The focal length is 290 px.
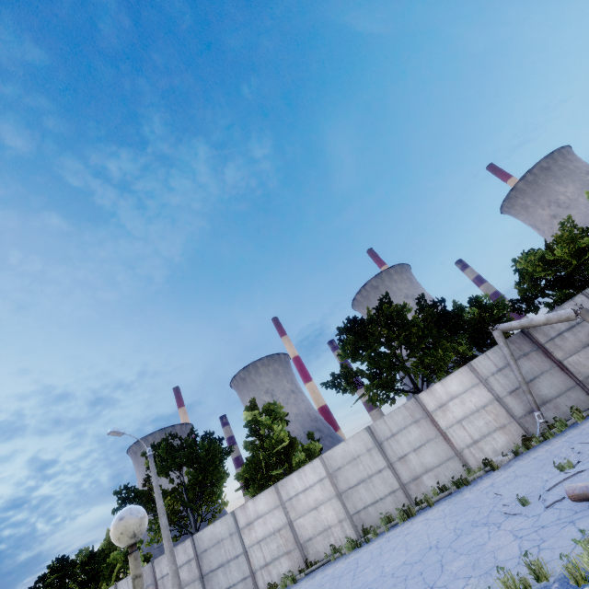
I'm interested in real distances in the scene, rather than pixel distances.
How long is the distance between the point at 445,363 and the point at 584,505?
11.6 metres

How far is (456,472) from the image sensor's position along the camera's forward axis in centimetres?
1291

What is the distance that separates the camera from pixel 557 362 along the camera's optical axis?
42.1 ft

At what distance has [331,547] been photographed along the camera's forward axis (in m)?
13.7

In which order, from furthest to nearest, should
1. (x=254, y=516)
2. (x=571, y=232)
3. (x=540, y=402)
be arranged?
(x=571, y=232) > (x=254, y=516) > (x=540, y=402)

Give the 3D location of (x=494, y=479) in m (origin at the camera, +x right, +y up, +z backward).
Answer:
(7.24, -6.68, -10.66)

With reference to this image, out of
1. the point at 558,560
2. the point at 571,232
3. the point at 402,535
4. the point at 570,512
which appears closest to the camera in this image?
the point at 558,560

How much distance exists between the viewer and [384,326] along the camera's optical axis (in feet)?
58.1

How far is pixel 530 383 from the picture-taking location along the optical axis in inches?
511

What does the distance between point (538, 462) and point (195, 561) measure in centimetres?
1709

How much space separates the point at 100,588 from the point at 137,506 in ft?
98.3

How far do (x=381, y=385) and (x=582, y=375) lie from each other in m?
10.1

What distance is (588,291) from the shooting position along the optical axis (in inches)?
520

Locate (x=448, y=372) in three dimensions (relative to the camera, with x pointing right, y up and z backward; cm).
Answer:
(1013, -511, -1934)

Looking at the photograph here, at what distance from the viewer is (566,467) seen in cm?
799

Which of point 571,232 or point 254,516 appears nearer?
point 254,516

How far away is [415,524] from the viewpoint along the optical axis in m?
11.0

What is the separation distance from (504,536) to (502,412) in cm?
776

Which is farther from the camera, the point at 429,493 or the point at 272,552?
the point at 272,552

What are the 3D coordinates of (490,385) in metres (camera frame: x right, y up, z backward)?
(8.98, -4.16, -13.52)

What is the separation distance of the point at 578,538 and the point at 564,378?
9.90 m

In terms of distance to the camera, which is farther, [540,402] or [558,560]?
[540,402]

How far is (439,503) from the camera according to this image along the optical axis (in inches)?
459
